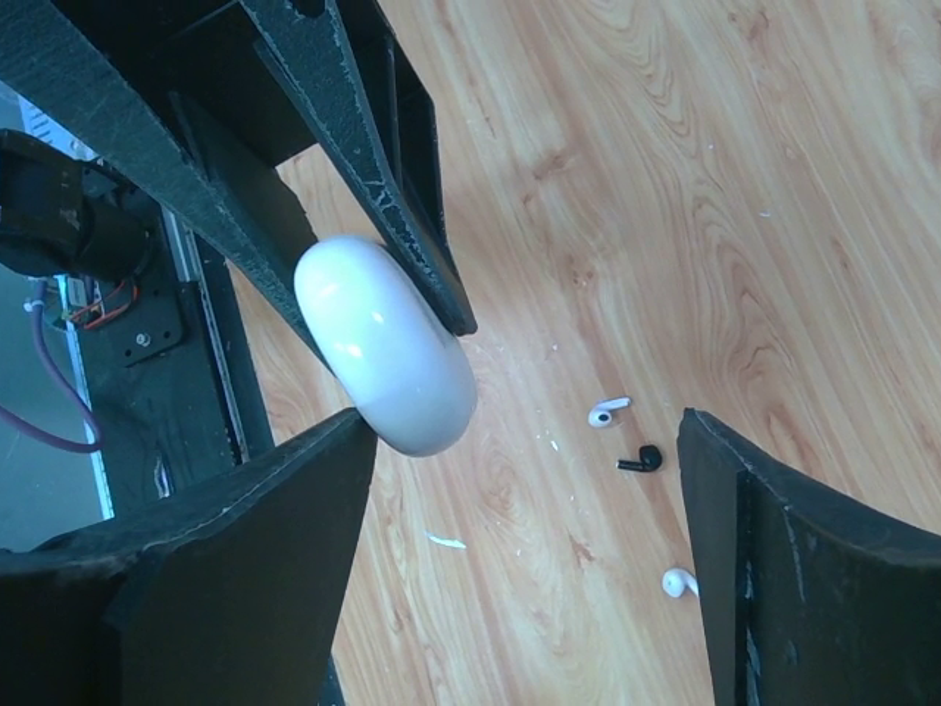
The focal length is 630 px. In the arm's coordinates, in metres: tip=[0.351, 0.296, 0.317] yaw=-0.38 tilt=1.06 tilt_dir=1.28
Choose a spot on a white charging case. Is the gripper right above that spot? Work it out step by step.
White charging case: at (397, 361)
Where the gripper would land: (613, 448)
Gap right in the picture ≈ -0.021 m
Gap up in the picture ≈ 0.012 m
Picture right, in the arm's axes = (cos(yaw), sin(yaw)) = (cos(-0.38), sin(-0.38)) = (0.929, -0.371)
Picture up, in the arm's axes = (-sin(yaw), cos(yaw)) = (0.371, 0.929)
Move = gap right · picture right + gap up · picture up = -0.021 · (0.929, -0.371) + 0.012 · (0.371, 0.929) = (-0.015, 0.019) m
New position = tip + move = (0.351, 0.296) + (-0.015, 0.019) = (0.336, 0.315) m
Length of the move = √((-0.015)² + 0.019²) = 0.024 m
Lined up (within 0.02 m)? 0.024 ≥ 0.02, so no
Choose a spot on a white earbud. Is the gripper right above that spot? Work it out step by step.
White earbud: at (678, 580)
Where the gripper would land: (613, 448)
Gap right in the picture ≈ 0.042 m
Gap up in the picture ≈ -0.086 m
Picture right, in the arm's axes = (cos(yaw), sin(yaw)) = (cos(-0.38), sin(-0.38)) = (0.929, -0.371)
Picture up, in the arm's axes = (-sin(yaw), cos(yaw)) = (0.371, 0.929)
Move = gap right · picture right + gap up · picture up = 0.042 · (0.929, -0.371) + (-0.086) · (0.371, 0.929) = (0.007, -0.095) m
New position = tip + move = (0.351, 0.296) + (0.007, -0.095) = (0.358, 0.201) m
Length of the move = √(0.007² + (-0.095)²) = 0.095 m
Lined up (within 0.02 m)? 0.095 ≥ 0.02, so no
